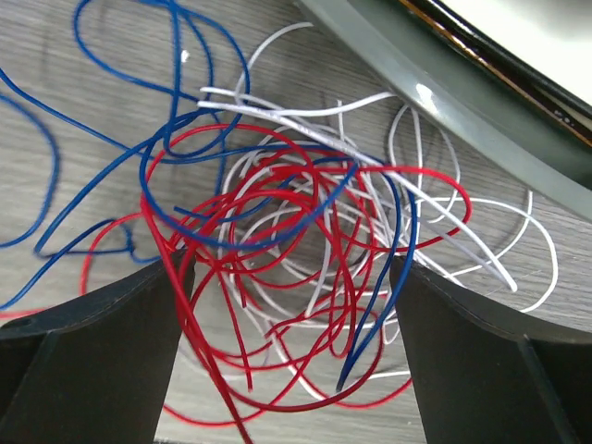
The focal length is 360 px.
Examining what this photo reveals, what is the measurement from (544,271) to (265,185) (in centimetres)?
16.4

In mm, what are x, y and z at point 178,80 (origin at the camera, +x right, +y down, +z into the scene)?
(-51, -60, 153)

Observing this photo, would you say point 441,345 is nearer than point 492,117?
Yes

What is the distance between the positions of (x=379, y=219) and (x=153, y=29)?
129mm

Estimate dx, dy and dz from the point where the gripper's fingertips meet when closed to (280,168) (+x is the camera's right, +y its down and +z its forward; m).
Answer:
(-0.004, -0.040, 0.005)

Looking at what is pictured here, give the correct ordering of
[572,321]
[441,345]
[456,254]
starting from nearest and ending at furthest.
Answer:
[441,345], [456,254], [572,321]

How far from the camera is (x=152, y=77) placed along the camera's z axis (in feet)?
0.497

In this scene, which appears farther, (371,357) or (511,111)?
(371,357)

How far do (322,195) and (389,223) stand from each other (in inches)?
1.59

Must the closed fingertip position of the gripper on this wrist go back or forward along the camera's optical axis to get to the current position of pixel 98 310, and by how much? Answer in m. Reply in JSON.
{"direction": "back", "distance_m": 0.064}

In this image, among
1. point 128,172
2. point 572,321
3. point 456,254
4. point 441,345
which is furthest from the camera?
point 572,321

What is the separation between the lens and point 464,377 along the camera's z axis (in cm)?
8.5

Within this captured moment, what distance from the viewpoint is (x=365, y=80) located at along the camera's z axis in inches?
6.47

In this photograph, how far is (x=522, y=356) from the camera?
0.064 metres

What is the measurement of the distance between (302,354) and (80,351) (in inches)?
5.29

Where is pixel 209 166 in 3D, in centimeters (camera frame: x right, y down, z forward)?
(-4.0, -2.5, 16.3)

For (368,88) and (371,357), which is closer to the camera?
(368,88)

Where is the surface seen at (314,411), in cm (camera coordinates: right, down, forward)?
(1.0, 10.6, 20.0)

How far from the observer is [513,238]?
7.61 inches

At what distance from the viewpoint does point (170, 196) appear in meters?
0.163

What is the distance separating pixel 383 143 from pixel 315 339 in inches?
4.15

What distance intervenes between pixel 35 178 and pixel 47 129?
0.022m

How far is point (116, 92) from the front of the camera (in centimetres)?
15.1

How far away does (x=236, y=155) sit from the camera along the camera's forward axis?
164mm

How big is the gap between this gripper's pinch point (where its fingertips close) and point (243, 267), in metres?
0.032

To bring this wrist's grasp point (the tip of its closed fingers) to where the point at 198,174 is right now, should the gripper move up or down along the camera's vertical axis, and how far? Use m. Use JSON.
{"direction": "up", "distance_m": 0.039}

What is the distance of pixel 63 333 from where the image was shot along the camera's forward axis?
0.225ft
